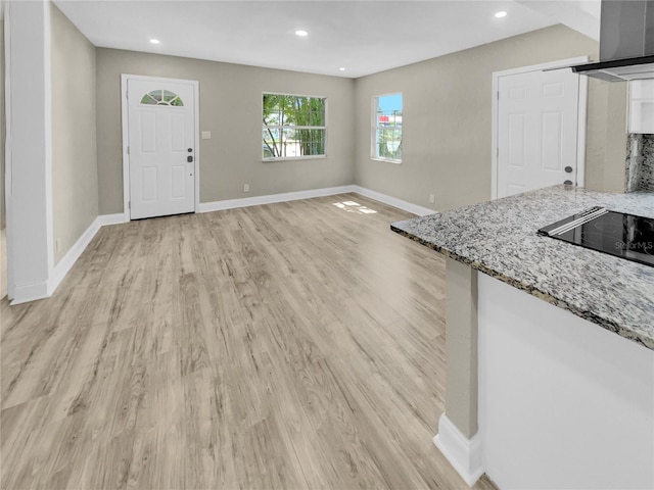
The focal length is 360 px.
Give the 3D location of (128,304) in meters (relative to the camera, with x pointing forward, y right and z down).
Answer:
(2.84, -1.57, 0.47)

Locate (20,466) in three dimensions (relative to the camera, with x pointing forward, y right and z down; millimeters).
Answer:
(1412, -1206, 872)

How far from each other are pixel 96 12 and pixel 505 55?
4.46 meters

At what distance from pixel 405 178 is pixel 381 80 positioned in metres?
1.90

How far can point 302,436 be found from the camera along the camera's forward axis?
1.58 meters

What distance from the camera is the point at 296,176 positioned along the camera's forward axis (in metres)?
6.99

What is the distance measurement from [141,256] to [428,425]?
11.4ft

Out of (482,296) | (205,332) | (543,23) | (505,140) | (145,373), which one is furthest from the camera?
(505,140)

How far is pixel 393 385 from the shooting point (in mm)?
1911

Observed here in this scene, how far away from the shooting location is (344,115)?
735cm

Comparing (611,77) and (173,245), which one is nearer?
(611,77)

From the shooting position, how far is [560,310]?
3.33 feet

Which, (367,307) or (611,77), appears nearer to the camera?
(611,77)

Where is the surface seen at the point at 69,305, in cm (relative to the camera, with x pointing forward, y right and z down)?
(280, -201, 47)

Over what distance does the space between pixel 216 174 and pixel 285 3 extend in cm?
326

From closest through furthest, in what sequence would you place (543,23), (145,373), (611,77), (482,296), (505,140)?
(482,296), (611,77), (145,373), (543,23), (505,140)

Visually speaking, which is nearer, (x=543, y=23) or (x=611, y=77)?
(x=611, y=77)

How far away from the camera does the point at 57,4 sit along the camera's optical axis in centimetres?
338

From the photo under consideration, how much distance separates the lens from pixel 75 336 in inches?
93.4

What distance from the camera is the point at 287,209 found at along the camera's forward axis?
6.25 meters

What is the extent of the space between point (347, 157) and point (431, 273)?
4.62 metres

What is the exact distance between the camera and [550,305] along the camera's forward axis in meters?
1.04

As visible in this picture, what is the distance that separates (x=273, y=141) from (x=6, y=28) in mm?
4276
